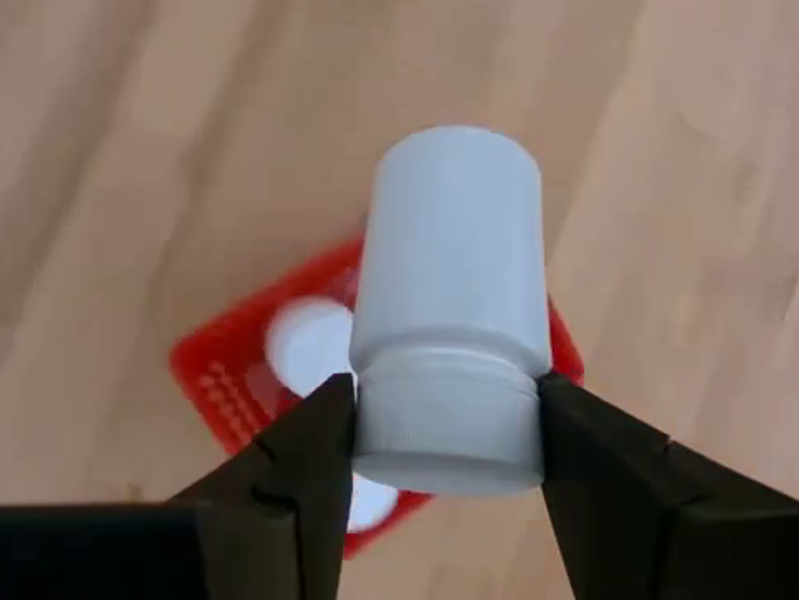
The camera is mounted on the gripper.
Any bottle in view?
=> yep
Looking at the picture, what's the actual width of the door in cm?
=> not found
